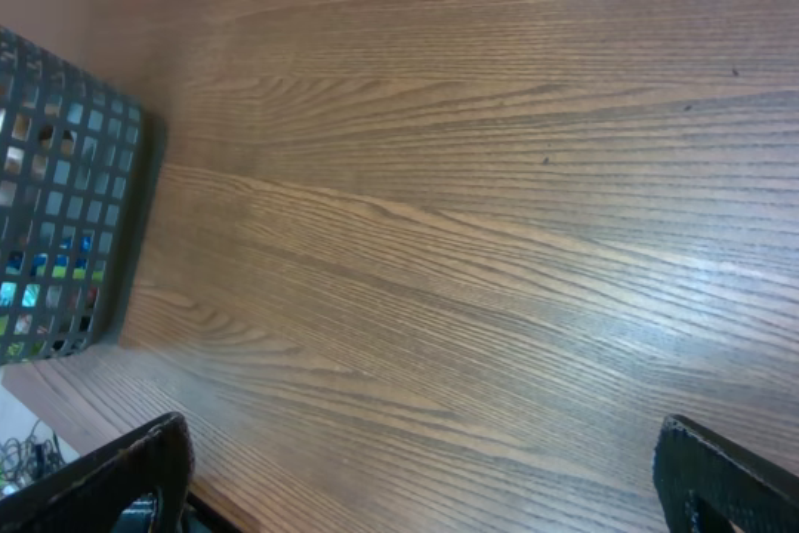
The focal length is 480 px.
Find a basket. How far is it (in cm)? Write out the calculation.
Location: (55, 138)
Opposite edges: (56, 57), (56, 356)
Apparent size = 356 - 57 = 299 px
Physical size ~ 35.8 cm
Distance = focal length * physical size / apparent size = 480 * 35.8 / 299 = 57.5 cm
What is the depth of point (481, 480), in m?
0.38
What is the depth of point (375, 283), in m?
0.46
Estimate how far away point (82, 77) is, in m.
0.56
